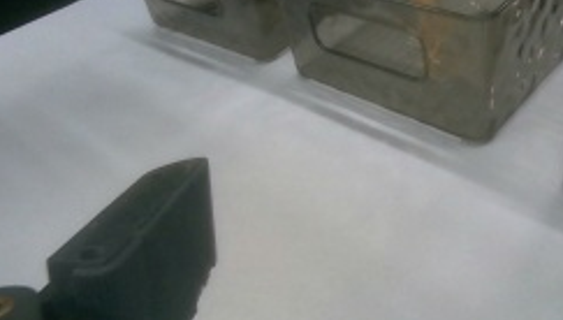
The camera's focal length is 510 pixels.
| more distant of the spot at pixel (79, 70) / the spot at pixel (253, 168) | The spot at pixel (79, 70). |
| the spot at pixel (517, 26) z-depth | 23.0 centimeters. |
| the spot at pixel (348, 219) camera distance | 24.8 centimeters. |
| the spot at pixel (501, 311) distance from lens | 19.1 centimeters. |
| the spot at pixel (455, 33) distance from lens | 22.5 centimeters. |
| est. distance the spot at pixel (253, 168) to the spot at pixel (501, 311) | 15.6 centimeters. |
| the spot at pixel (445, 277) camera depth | 21.0 centimeters. |
